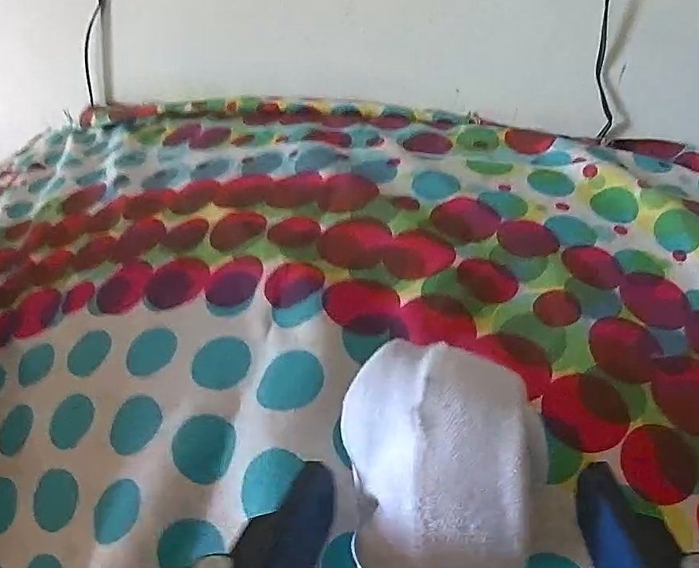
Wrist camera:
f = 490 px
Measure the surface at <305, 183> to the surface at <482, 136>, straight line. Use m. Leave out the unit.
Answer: 0.105
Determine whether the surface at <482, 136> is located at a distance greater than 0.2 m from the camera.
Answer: Yes
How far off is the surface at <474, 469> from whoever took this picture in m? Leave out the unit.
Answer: 0.087
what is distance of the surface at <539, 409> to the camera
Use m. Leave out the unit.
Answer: 0.141
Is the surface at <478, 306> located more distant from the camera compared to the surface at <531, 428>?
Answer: Yes
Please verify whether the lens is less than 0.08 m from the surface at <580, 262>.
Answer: No
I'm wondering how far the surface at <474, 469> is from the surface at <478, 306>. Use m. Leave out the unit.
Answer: 0.095
